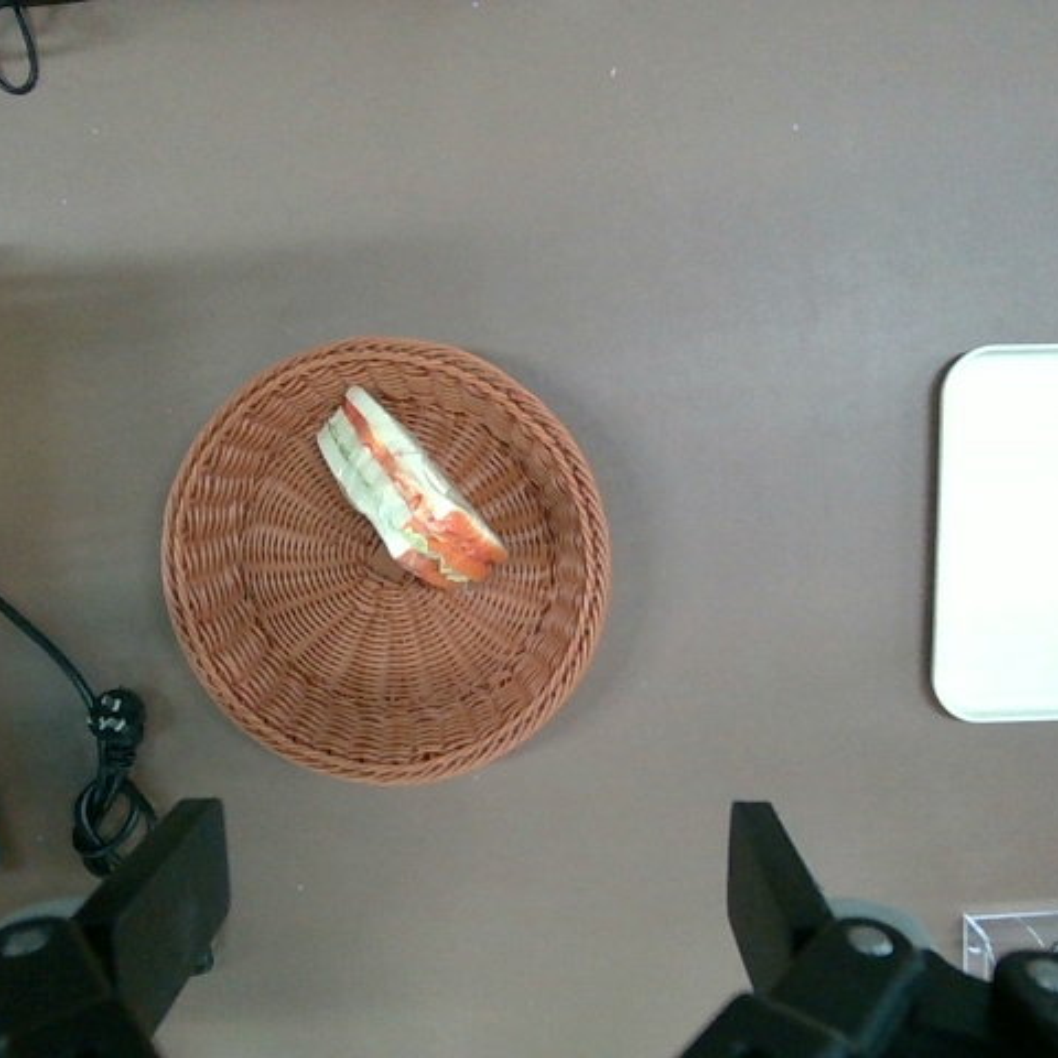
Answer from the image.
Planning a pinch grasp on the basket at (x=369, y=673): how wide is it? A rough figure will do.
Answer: I'd put it at 29cm.
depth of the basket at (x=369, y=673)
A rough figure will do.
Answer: 60cm or so.
